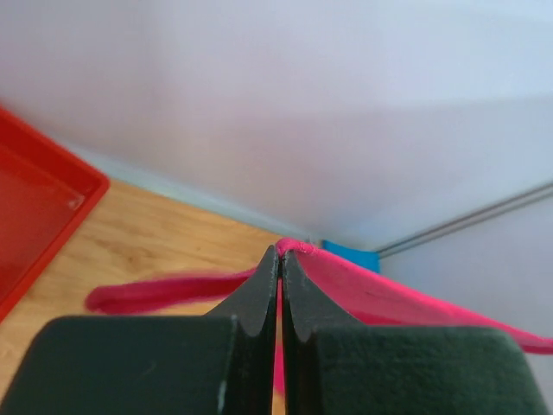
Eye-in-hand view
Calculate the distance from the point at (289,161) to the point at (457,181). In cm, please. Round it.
Roughly 39 centimeters.
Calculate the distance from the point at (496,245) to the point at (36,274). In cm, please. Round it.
Roughly 96 centimeters.
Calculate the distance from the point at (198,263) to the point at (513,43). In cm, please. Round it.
Roughly 66 centimeters.
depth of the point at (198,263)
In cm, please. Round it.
Roughly 71 centimeters.
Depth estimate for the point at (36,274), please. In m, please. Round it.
Roughly 0.46 meters.
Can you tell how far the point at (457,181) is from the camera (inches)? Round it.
Roughly 30 inches.
